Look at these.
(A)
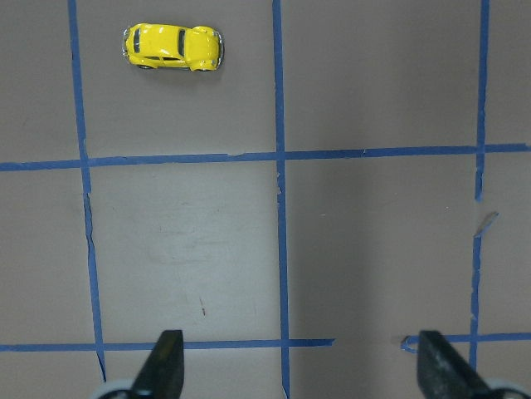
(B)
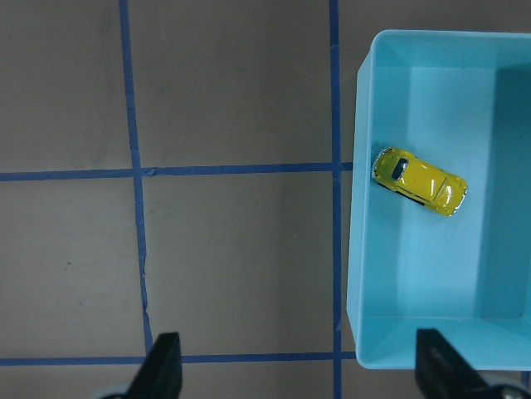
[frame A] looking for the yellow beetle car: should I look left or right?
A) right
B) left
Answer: B
